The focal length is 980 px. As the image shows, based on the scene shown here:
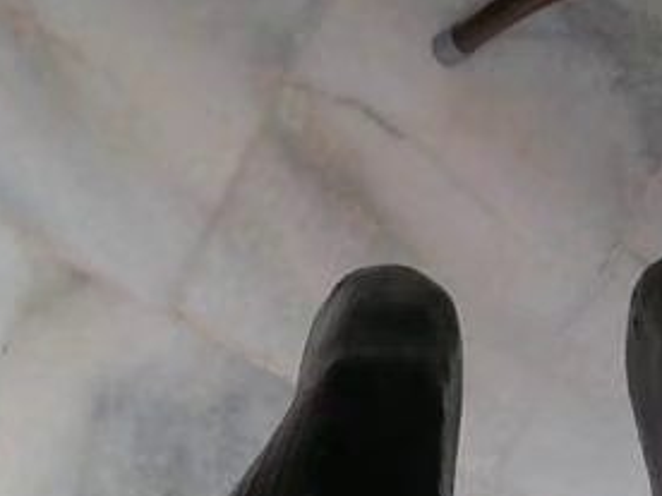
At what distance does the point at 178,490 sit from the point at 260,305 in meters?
0.15

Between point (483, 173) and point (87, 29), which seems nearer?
point (483, 173)

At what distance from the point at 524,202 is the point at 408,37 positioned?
0.14m

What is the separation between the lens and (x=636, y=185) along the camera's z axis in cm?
63.6

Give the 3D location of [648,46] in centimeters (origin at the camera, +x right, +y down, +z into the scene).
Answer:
(21.4, -13.7, 64.0)

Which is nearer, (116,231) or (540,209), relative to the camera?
(540,209)

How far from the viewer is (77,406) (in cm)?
76.1

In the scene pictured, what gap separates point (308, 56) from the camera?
28.31 inches

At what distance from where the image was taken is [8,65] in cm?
81.0

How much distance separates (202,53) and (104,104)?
0.09 metres

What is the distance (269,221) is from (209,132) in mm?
82

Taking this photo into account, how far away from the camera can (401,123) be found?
2.271 feet

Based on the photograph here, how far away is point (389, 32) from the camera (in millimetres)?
699

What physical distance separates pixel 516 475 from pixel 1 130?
477 millimetres

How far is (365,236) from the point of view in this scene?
0.69m

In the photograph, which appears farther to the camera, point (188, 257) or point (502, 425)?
point (188, 257)

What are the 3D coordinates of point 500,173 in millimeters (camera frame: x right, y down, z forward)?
(116, -52, 667)

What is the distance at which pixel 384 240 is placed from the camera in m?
0.69

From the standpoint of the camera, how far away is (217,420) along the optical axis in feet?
2.37

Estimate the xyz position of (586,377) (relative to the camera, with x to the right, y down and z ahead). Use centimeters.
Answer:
(17.0, 8.7, 63.8)

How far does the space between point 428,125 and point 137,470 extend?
330 millimetres
